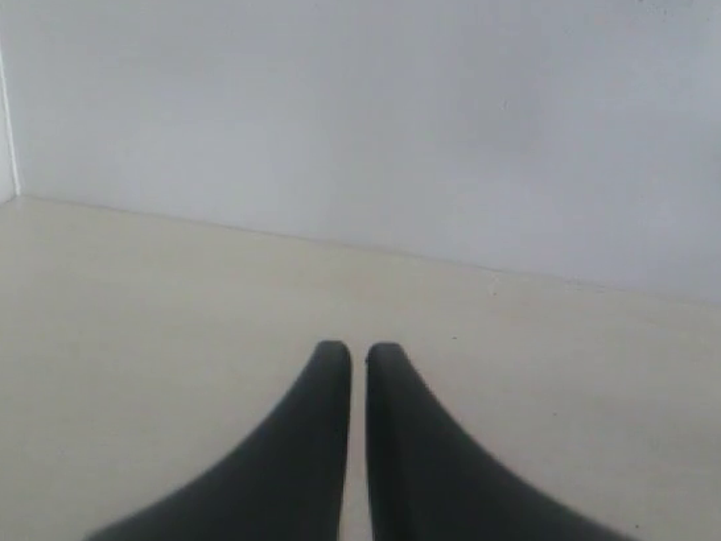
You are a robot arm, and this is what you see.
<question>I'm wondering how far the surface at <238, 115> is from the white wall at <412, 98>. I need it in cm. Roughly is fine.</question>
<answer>~18 centimeters</answer>
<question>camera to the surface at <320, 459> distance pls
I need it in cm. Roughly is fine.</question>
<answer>Depth: 8 centimeters.</answer>
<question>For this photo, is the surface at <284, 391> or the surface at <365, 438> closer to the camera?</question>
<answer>the surface at <365, 438></answer>
